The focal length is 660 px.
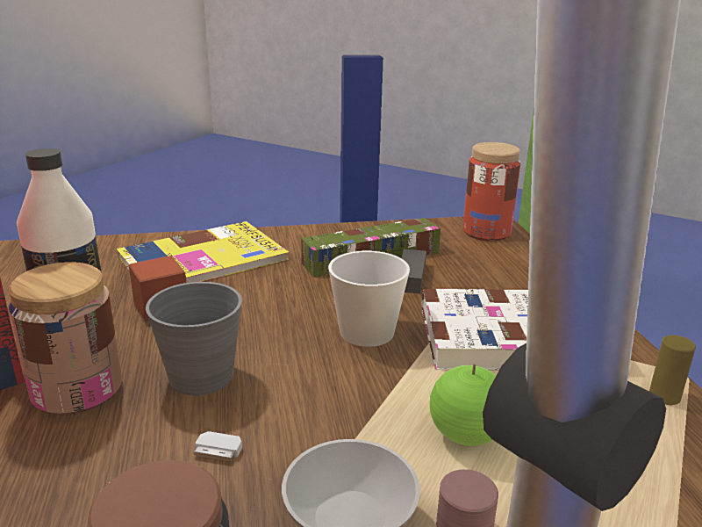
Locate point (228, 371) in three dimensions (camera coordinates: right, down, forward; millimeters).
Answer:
(-119, 104, 640)

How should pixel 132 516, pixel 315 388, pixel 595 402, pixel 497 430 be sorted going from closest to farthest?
pixel 595 402 < pixel 497 430 < pixel 132 516 < pixel 315 388

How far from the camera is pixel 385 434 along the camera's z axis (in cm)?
58.6

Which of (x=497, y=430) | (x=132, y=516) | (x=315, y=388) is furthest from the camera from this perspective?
(x=315, y=388)

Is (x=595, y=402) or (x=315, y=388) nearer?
(x=595, y=402)

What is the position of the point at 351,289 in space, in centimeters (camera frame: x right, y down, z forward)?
(0.0, 2.7, 67.7)

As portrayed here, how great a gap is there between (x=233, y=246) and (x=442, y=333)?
0.360 m

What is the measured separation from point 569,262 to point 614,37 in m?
0.084

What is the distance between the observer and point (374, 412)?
0.614 meters

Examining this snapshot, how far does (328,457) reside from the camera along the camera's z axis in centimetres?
52.2

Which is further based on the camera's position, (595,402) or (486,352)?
(486,352)

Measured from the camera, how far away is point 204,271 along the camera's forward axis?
0.847 metres

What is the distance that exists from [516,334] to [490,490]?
249 mm

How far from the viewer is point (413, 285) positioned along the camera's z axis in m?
0.825

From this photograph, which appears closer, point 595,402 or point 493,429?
point 595,402

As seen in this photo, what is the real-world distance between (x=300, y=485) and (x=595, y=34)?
0.398m

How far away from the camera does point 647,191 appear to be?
0.237 metres

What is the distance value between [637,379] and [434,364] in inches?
8.05

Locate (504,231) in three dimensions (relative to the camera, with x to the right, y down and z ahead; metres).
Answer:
(0.227, -0.047, 0.978)

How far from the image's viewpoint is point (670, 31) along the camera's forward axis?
0.209 m

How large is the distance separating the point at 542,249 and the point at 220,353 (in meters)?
0.418

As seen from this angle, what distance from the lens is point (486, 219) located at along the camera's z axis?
96.6 centimetres

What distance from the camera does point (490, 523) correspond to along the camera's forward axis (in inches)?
18.44
